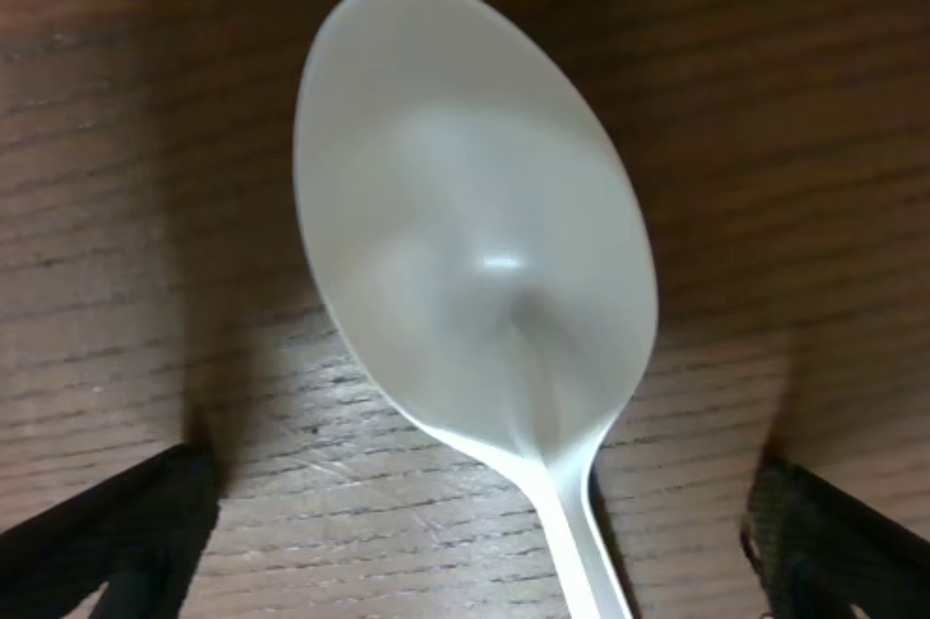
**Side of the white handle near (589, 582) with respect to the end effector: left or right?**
right

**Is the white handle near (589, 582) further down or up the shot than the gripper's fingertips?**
down

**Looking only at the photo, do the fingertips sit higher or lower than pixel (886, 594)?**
higher

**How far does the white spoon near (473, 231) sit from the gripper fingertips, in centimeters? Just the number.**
4.5

